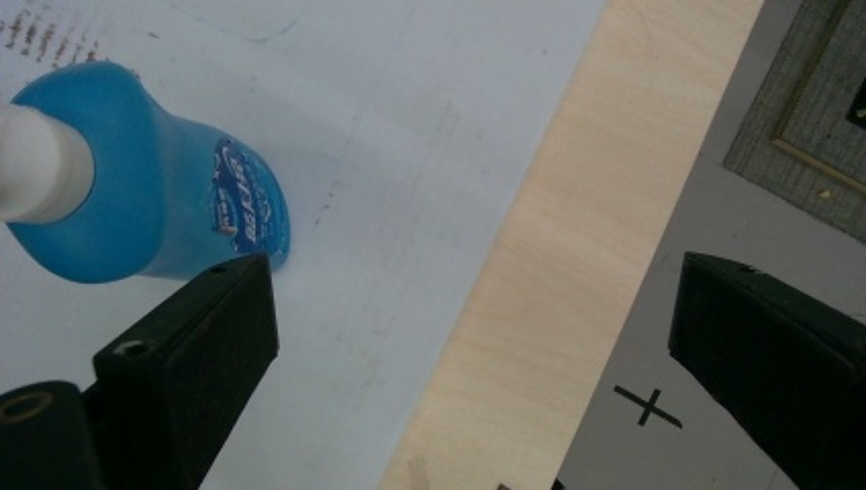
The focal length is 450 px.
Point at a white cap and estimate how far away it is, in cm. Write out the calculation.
Pixel: (45, 158)
Endpoints: (46, 115), (46, 221)
Span in the image = 221 - 115 = 106 px
Physical span ≈ 3.0 cm
Depth = focal length · physical span / span in the image = 450 · 3.0 / 106 = 12.7 cm
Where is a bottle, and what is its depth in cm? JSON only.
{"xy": [139, 194], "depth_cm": 14.8}
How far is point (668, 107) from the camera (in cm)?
34.3
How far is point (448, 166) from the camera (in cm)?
31.5
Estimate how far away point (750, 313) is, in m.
0.075
